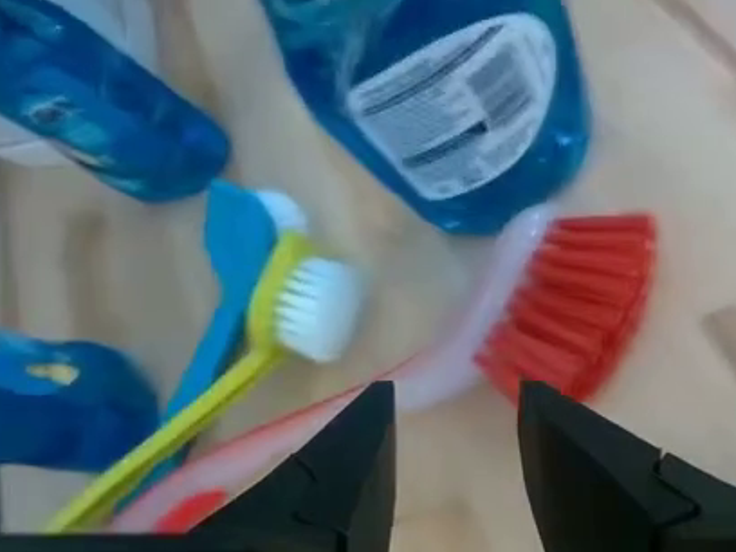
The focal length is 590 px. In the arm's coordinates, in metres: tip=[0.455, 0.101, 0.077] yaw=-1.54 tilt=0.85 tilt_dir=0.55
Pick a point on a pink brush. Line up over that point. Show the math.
Pink brush: at (569, 316)
Going straight down, the gripper lands at: (583, 460)
Error right in the picture: about 0.003 m
Error up in the picture: about 0.039 m
Picture right, in the arm's axes = (cos(yaw), sin(yaw)) = (cos(-1.54), sin(-1.54)) = (0.031, -1.000)
Picture up, in the arm's axes = (-sin(yaw), cos(yaw)) = (1.000, 0.031)
Move = error right * picture right + error up * picture up = 0.003 * (0.031, -1.000) + 0.039 * (1.000, 0.031) = (0.039, -0.002) m
New position = tip + move = (0.455, 0.101) + (0.039, -0.002) = (0.494, 0.099) m
Length of the move = sqrt(0.039^2 + (-0.002)^2) = 0.039 m
Lined up before moving (within 0.02 m)? 0.039 >= 0.02, so no
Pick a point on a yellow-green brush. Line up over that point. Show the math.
Yellow-green brush: at (311, 302)
Going straight down, the gripper lands at: (583, 460)
Error right in the picture: about -0.079 m
Error up in the picture: about 0.053 m
Picture right, in the arm's axes = (cos(yaw), sin(yaw)) = (cos(-1.54), sin(-1.54)) = (0.031, -1.000)
Picture up, in the arm's axes = (-sin(yaw), cos(yaw)) = (1.000, 0.031)
Move = error right * picture right + error up * picture up = -0.079 * (0.031, -1.000) + 0.053 * (1.000, 0.031) = (0.051, 0.081) m
New position = tip + move = (0.455, 0.101) + (0.051, 0.081) = (0.506, 0.182) m
Length of the move = sqrt(0.051^2 + 0.081^2) = 0.096 m
Lined up before moving (within 0.02 m)? 0.096 >= 0.02, so no
